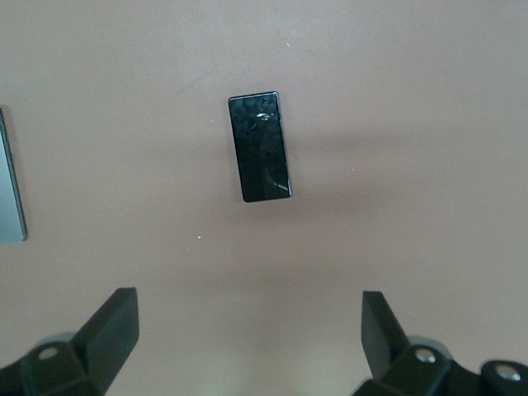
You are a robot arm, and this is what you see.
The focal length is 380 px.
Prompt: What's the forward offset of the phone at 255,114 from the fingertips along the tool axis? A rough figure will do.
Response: 16 in.

